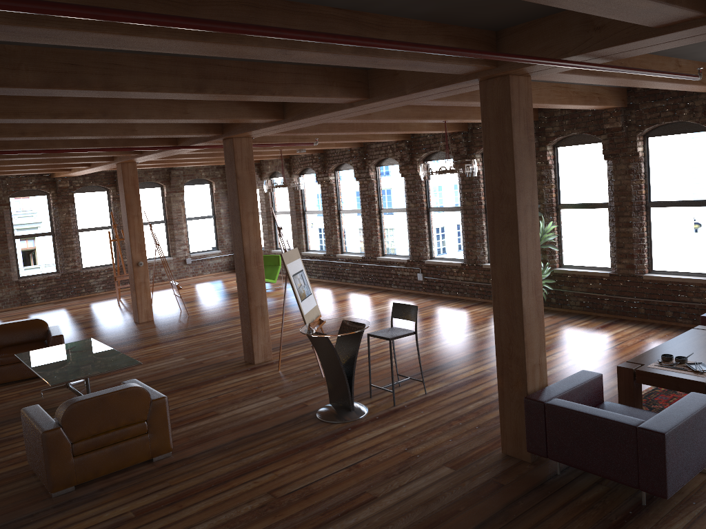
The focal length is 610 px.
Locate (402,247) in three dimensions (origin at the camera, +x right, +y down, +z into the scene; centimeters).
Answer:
(106, 24, 1301)

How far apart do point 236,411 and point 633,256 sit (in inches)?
239

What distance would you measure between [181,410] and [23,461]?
160 cm

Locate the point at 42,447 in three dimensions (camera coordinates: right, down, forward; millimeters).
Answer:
(-2504, 1703, 4924)

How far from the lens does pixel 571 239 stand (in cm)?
991

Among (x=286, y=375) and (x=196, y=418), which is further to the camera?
(x=286, y=375)

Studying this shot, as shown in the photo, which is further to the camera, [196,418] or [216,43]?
[196,418]

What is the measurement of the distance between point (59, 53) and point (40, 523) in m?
3.44

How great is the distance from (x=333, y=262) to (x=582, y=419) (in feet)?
34.7

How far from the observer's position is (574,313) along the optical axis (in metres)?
9.79

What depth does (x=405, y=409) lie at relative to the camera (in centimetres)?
628

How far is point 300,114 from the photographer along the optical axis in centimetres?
659

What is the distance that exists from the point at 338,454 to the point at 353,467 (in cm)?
30

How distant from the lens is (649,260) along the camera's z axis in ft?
29.3

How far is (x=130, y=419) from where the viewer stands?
211 inches

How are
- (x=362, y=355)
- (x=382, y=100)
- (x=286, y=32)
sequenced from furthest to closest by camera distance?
(x=362, y=355), (x=382, y=100), (x=286, y=32)

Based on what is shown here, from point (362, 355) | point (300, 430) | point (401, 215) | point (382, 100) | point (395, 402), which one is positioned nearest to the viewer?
point (382, 100)

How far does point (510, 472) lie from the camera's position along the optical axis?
4796 millimetres

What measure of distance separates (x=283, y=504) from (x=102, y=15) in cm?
371

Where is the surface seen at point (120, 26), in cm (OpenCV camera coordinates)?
(-107, -97, 281)

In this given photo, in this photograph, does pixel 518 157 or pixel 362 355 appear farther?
pixel 362 355

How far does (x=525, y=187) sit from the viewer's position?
479 centimetres

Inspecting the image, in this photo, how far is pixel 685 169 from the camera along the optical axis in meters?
8.45
